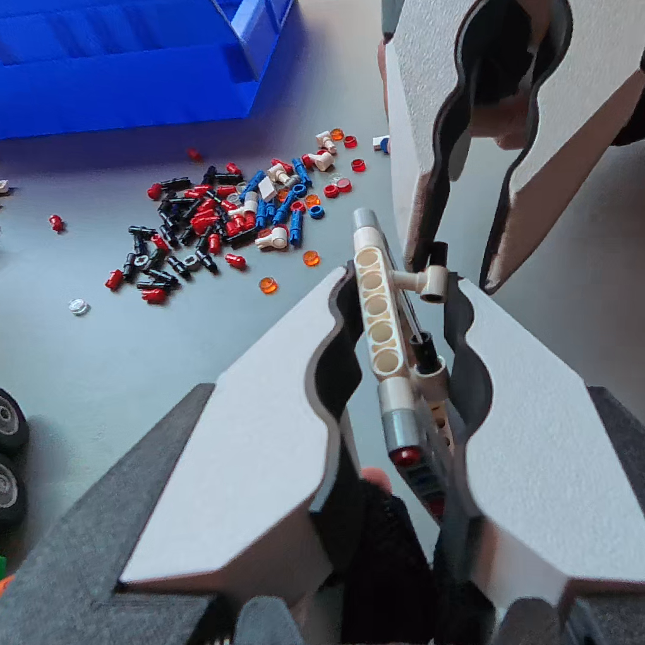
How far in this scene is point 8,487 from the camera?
0.210 metres

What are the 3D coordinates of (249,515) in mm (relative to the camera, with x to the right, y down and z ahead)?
(-9, 27, 73)

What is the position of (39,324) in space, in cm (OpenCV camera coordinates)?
(-13.5, 0.2, 28.0)

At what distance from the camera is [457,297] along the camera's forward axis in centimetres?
12.2

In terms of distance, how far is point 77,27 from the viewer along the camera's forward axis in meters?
0.321

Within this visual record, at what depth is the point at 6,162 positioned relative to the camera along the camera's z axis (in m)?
0.391

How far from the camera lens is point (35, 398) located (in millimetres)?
250

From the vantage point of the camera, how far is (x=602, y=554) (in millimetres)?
60

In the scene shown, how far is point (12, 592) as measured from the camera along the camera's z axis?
2.66 inches

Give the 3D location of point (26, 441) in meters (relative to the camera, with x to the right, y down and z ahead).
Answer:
(-0.118, 0.050, 0.233)

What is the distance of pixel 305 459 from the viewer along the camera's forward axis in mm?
80

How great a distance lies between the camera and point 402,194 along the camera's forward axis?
0.135 meters
